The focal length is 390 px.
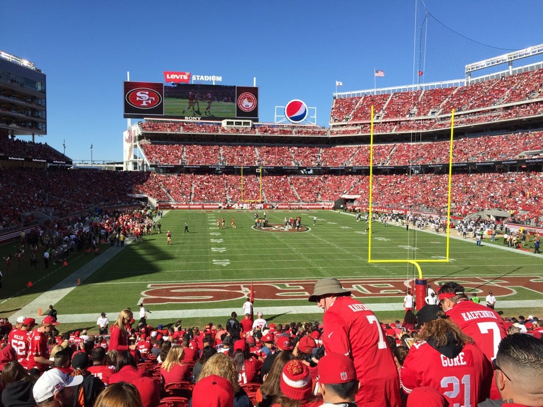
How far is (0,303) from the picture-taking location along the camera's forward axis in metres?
15.1

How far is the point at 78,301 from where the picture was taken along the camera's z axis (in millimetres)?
15594

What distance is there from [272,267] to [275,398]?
59.7 feet

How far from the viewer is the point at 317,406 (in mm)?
2643

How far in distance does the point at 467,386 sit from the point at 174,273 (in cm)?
1857

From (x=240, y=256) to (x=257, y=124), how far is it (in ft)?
182

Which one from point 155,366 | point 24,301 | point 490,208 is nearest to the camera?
point 155,366

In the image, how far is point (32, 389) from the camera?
3.58 m

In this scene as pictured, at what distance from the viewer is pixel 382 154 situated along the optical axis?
6644 centimetres

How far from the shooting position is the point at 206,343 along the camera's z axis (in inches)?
269

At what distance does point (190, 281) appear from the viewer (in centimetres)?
1883

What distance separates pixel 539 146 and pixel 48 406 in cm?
5309

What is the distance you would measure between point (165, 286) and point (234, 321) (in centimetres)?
922

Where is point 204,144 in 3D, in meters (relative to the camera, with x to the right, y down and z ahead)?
(-12.54, -10.95, 73.31)

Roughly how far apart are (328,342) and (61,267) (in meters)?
22.2

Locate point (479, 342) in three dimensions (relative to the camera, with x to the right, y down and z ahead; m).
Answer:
(1.84, 1.23, 3.46)

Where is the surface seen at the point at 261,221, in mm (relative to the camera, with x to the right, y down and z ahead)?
(-1021, 1738, 38219)

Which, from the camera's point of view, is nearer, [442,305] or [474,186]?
[442,305]

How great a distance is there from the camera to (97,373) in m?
4.88

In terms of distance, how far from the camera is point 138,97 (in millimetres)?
66250

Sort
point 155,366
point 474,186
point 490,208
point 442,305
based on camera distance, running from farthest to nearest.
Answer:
point 474,186 → point 490,208 → point 155,366 → point 442,305

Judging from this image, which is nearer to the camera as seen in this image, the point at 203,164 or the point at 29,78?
the point at 29,78
